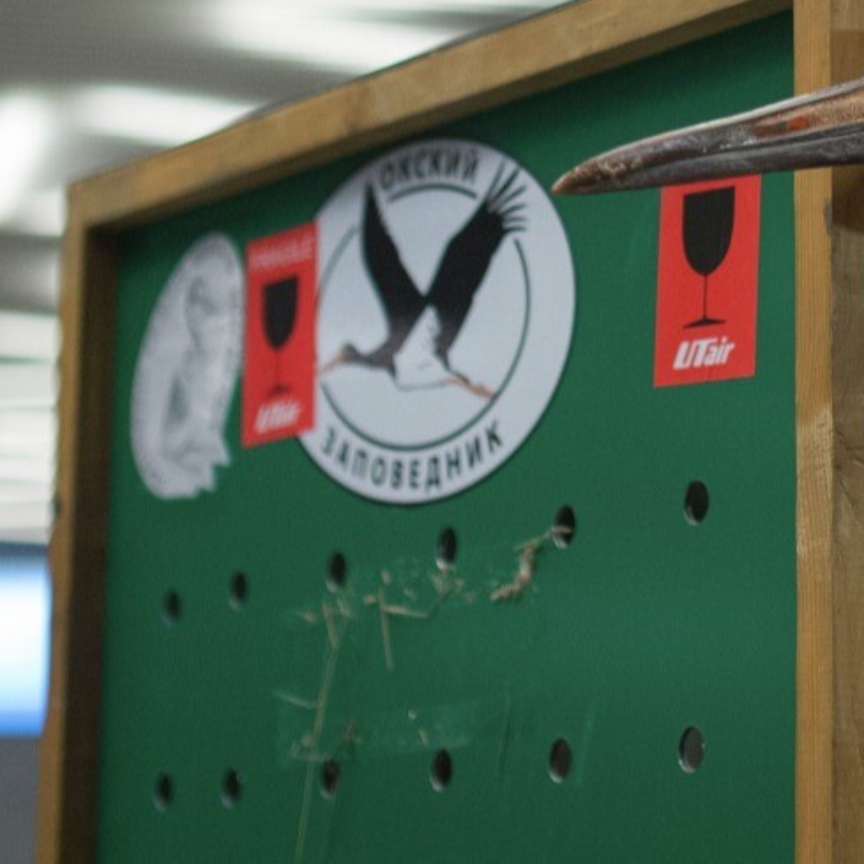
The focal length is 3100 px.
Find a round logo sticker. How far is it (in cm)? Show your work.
Location: (435, 320)
Opposite edges: (400, 500), (470, 144)
Apparent span = √((470 - 400)² + (500 - 144)²) = 363 px
Actual span ≈ 19.5 cm
Distance from the camera = focal length · actual span / apparent span = 3100 · 19.5 / 363 = 166.5 cm
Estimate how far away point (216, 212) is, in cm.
186.9
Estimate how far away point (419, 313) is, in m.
1.675
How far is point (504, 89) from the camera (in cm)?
161.8
